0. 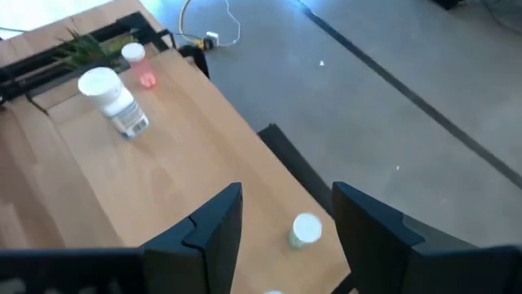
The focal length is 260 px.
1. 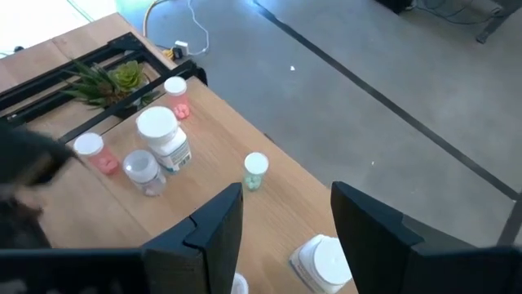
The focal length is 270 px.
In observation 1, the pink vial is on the left.
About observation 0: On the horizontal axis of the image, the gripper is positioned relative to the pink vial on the right.
